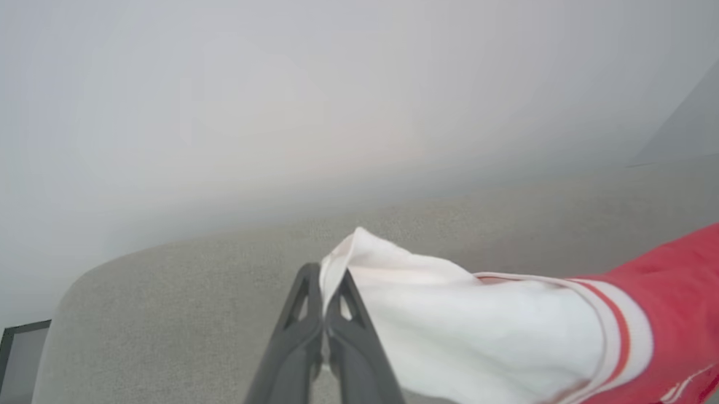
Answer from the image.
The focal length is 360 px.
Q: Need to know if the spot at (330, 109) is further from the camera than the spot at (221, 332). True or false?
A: True.
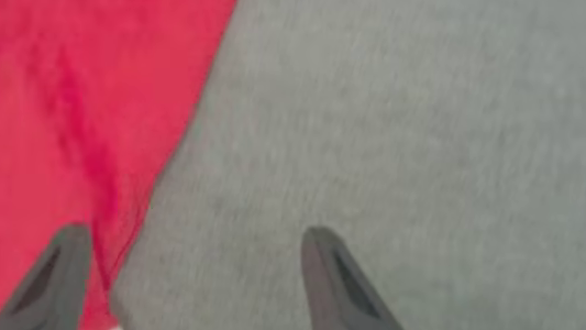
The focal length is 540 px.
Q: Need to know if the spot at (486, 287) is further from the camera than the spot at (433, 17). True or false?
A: False.
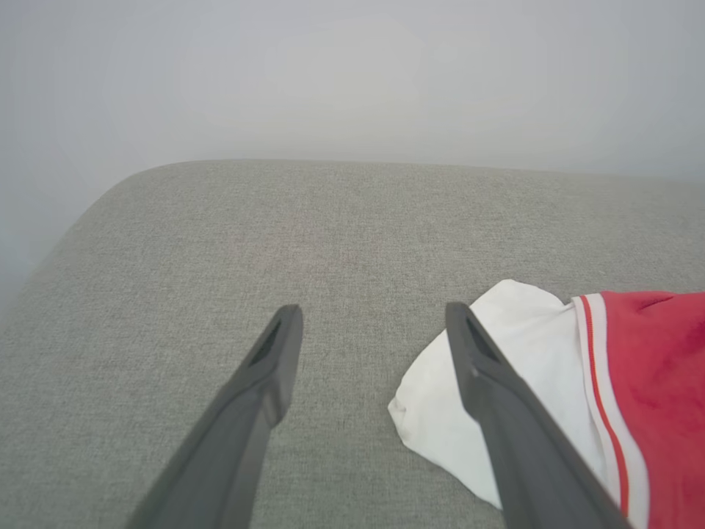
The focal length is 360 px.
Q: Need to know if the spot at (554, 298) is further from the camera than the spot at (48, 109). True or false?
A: False.
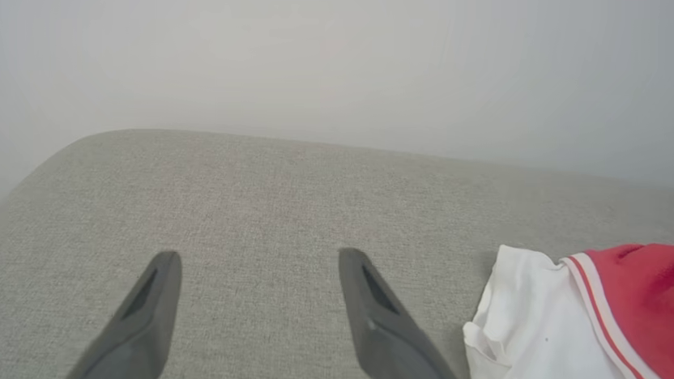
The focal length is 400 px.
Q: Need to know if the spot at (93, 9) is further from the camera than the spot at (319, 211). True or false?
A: True.
